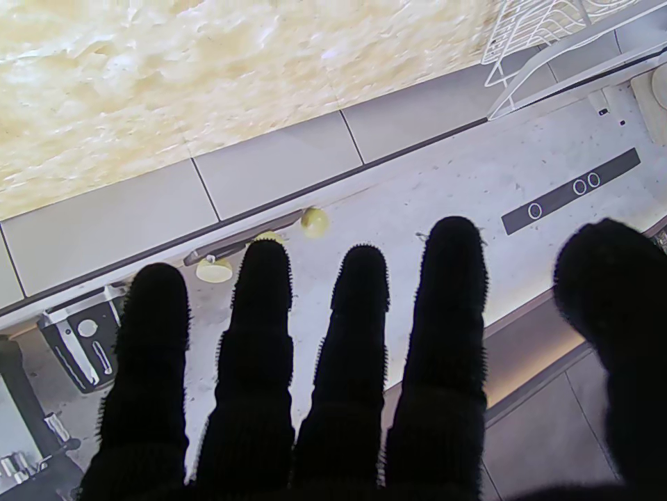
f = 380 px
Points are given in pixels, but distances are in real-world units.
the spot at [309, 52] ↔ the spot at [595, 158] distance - 698 mm
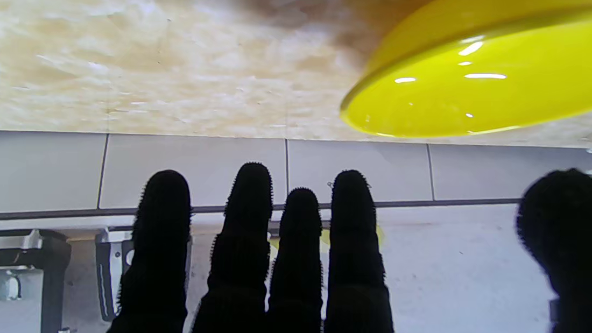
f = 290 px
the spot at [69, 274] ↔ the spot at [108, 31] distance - 285 mm
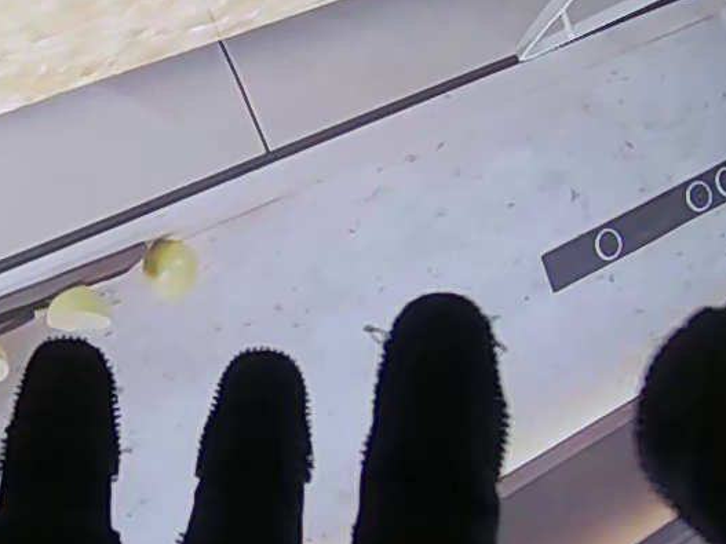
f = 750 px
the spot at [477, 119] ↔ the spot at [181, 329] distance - 331 mm
